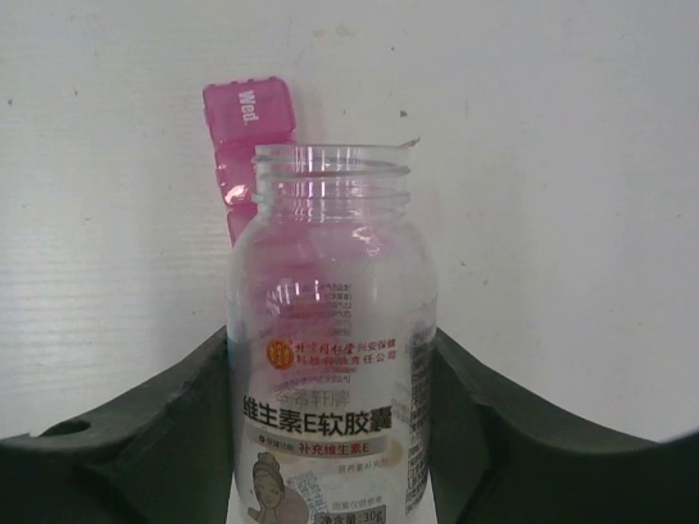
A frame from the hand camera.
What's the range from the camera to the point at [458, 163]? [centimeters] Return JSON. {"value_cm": 27.3}
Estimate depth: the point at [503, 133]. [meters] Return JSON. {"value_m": 0.279}
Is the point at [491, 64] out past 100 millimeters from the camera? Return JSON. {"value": true}
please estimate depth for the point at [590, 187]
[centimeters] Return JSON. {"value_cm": 28.8}
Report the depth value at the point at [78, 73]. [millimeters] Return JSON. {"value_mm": 235}
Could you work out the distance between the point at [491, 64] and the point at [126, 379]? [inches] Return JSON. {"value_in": 9.9}
